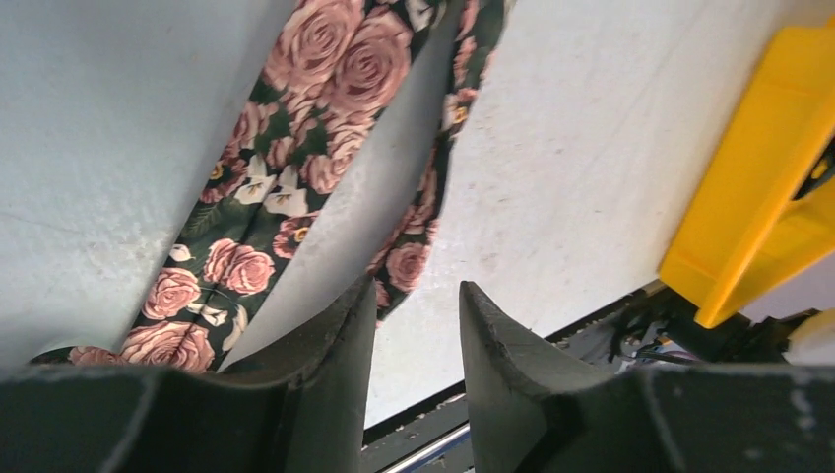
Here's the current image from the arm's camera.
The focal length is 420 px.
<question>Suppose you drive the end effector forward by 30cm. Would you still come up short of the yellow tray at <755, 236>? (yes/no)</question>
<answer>No.</answer>
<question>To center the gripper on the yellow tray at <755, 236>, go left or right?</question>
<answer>I'd say right.</answer>
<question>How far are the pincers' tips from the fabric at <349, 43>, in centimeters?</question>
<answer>My estimate: 8.1cm.</answer>
